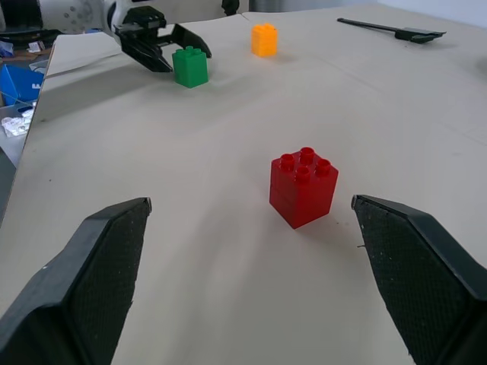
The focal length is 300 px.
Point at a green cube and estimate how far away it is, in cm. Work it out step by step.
Location: (190, 60)
Endpoints: (188, 46), (193, 87)
Size in pixels = √((193 - 188)² + (87 - 46)²) = 41 px
Physical size ≈ 4.9 cm
Distance from the camera = focal length × physical size / size in pixels = 300 × 4.9 / 41 = 35.9 cm
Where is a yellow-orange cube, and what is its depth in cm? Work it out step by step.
Location: (264, 34)
Endpoints: (264, 24), (264, 56)
Size in pixels = 56 - 24 = 32 px
Physical size ≈ 4.7 cm
Distance from the camera = focal length × physical size / size in pixels = 300 × 4.7 / 32 = 44.1 cm
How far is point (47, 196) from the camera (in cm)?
23.0
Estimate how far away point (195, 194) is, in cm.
22.6
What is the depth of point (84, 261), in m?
0.061
